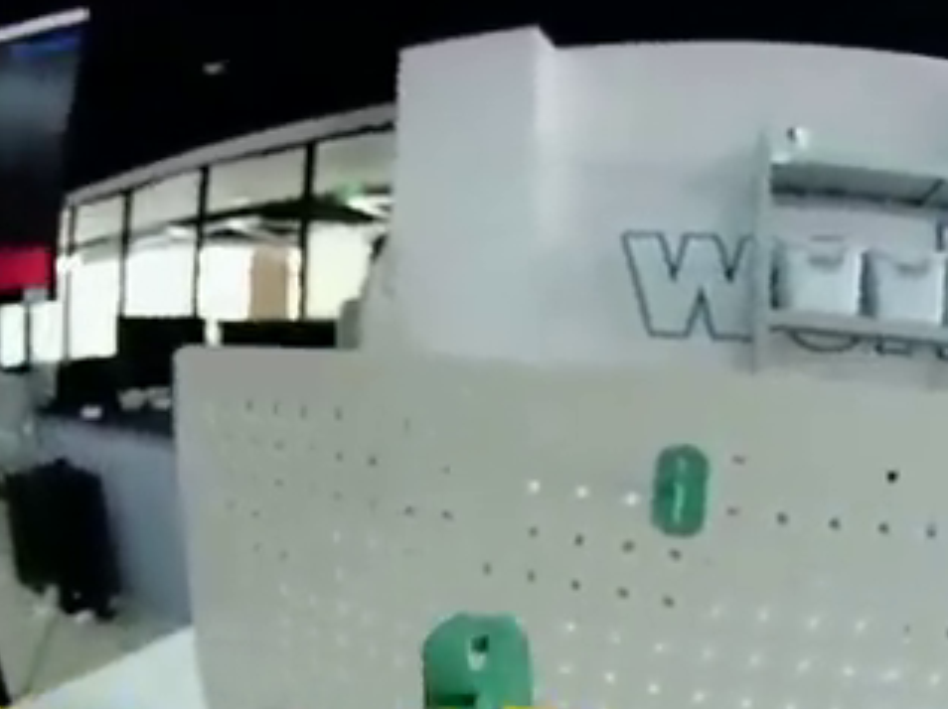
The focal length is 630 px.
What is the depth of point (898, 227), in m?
2.137
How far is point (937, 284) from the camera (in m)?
1.684
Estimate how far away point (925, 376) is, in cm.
220.5
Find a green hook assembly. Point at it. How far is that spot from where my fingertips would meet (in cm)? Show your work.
Where the fingertips would meet: at (532, 677), depth ≈ 12.8 cm
Green hook assembly: at (475, 659), depth ≈ 13.2 cm
Ahead = object depth − fingertip depth = 13.2 − 12.8 = 0.4 cm
Right of the fingertips ≈ -1.2 cm
Down from the fingertips ≈ -0.3 cm
Straight-line distance = √(ahead² + right² + down²) = √(0.4² + (-1.2)² + (-0.3)²) = 1.3 cm
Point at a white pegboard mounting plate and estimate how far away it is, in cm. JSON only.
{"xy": [857, 662], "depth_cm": 26.3}
